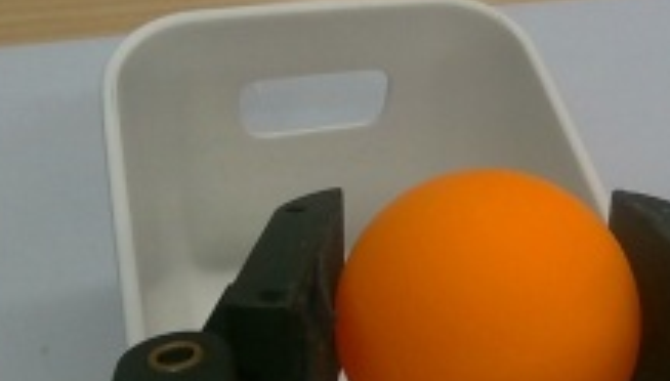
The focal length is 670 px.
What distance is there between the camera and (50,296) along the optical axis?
9.27 inches

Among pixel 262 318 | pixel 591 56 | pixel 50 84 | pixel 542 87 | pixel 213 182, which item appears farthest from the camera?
pixel 591 56

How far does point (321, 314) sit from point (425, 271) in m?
0.014

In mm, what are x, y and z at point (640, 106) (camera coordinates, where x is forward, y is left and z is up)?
(292, -139, 39)

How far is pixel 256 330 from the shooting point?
76 mm

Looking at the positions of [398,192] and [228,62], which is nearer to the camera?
[228,62]

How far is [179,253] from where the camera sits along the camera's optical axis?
0.213 metres

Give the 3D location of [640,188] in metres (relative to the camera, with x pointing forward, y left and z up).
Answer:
(0.265, -0.127, 0.001)

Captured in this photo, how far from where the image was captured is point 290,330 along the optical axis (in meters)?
0.075

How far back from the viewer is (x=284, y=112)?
0.286 meters

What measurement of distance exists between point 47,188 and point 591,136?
219 mm

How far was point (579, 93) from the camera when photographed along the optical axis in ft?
0.970

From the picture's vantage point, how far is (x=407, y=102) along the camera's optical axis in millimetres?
194

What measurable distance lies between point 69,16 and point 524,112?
9.86 inches

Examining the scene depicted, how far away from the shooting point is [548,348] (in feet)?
0.254

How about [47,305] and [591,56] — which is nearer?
[47,305]

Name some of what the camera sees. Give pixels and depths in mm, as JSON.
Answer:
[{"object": "orange ball", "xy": [490, 318], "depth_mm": 79}, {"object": "bin", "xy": [219, 161], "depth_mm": 199}]

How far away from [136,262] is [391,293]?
6.1cm
